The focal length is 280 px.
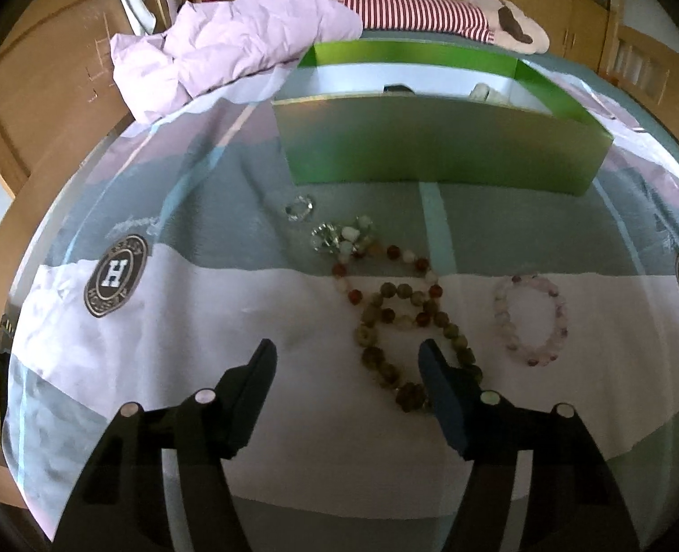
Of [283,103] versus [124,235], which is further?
[124,235]

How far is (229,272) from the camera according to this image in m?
0.163

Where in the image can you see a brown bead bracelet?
[390,342]

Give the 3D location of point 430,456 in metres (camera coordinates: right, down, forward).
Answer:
(0.041, 0.083, 0.102)

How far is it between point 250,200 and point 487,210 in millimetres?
175

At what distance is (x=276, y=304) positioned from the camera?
0.491 ft

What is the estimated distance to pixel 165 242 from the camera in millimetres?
162

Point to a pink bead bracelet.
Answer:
(531, 320)

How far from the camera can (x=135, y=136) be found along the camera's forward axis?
0.334 meters

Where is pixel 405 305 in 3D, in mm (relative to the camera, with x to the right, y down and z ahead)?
(35, 15, 143)

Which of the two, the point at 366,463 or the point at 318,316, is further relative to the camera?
the point at 318,316

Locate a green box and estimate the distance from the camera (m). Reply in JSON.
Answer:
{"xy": [435, 145], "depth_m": 0.164}

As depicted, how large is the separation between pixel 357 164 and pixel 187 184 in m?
0.144

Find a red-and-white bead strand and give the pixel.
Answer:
[390,266]

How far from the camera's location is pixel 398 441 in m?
0.107

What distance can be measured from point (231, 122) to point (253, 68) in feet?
0.691

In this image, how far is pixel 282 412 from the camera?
119 mm

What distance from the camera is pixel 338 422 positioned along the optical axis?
0.378 ft

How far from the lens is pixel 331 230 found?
0.172 metres

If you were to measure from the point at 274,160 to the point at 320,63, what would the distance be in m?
0.167

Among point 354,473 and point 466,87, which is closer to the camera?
point 354,473
